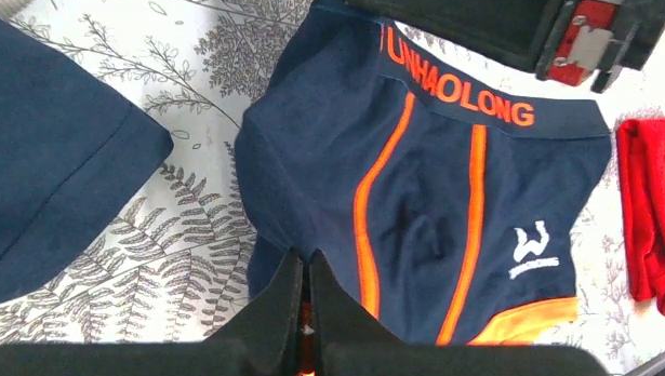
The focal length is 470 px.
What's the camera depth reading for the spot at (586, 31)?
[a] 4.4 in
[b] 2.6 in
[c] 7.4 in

[a]

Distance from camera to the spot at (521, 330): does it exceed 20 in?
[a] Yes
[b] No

[b]

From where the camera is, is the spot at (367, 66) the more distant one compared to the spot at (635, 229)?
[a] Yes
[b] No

[b]

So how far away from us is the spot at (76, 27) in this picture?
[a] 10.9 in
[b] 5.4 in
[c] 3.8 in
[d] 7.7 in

[d]

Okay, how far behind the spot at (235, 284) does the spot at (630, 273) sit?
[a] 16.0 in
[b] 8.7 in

[b]

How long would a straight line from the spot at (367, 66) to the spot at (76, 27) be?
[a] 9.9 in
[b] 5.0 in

[b]

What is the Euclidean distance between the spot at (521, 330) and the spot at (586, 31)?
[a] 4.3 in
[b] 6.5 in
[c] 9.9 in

[c]

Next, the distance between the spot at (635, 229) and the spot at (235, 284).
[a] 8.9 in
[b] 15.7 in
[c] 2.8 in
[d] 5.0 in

[b]

